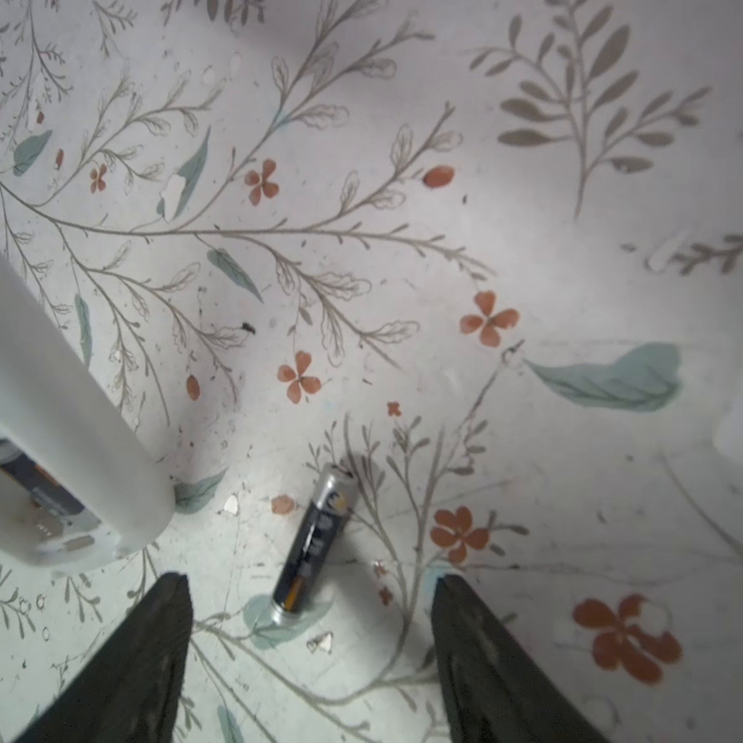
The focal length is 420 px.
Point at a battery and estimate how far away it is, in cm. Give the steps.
Pixel: (334, 493)
Edge pixels: (283, 625), (344, 468)
Size in the image = √((344 − 283)² + (625 − 468)²) = 168 px
Physical size ≈ 4.7 cm
Depth = focal length × physical size ÷ size in the image = 420 × 4.7 ÷ 168 = 11.8 cm
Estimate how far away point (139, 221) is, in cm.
16.4
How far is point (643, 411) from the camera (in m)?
0.09
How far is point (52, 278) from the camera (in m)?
0.19
